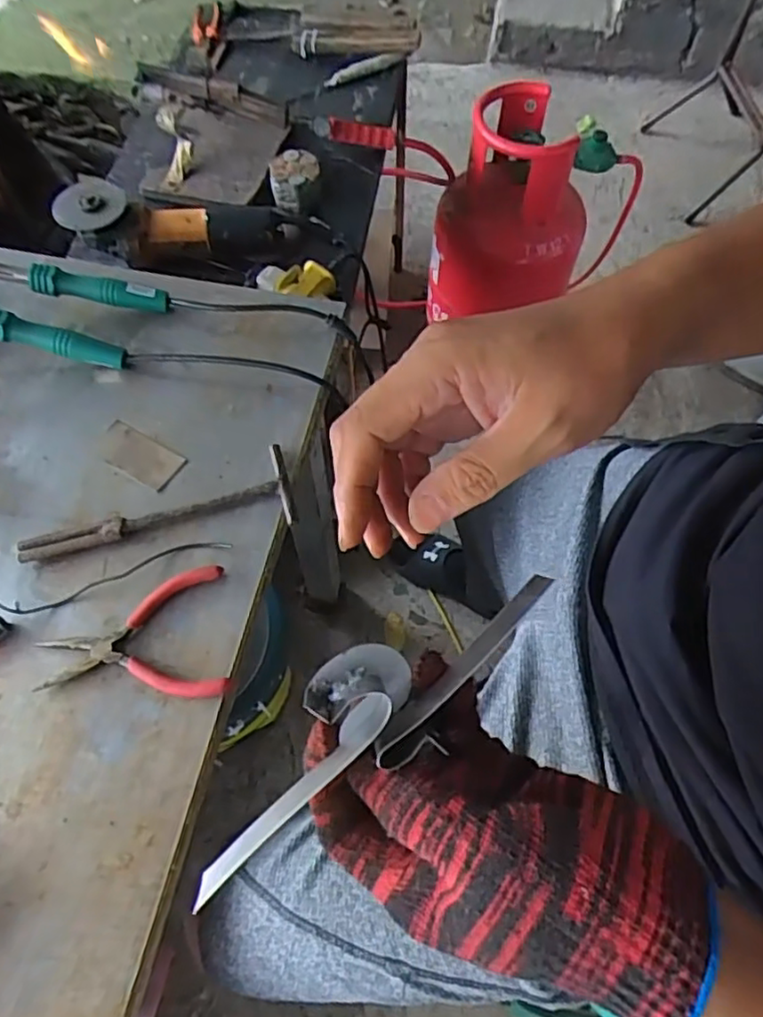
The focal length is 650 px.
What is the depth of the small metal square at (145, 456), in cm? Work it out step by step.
Opposite edges: (105, 435), (176, 475)
True span across the line of sight ≈ 7.2 cm
Apparent span = √((176 − 105)² + (475 − 435)²) = 81 px
Depth = focal length × true span / apparent span = 650 × 7.2 / 81 = 57.8 cm
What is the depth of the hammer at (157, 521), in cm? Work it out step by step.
Opposite edges: (15, 547), (291, 501)
True span across the line of sight ≈ 23.6 cm
Apparent span = √((291 − 15)² + (547 − 501)²) = 280 px
Depth = focal length × true span / apparent span = 650 × 23.6 / 280 = 54.8 cm
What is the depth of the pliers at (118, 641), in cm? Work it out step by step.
Opposite edges: (37, 687), (229, 686)
True span across the line of sight ≈ 14.6 cm
Apparent span = √((229 − 37)² + (687 − 686)²) = 192 px
Depth = focal length × true span / apparent span = 650 × 14.6 / 192 = 49.4 cm
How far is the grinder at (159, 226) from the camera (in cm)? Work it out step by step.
Opposite edges: (51, 209), (271, 245)
True span across the line of sight ≈ 30.6 cm
Apparent span = √((271 − 51)² + (245 − 209)²) = 223 px
Depth = focal length × true span / apparent span = 650 × 30.6 / 223 = 89.2 cm
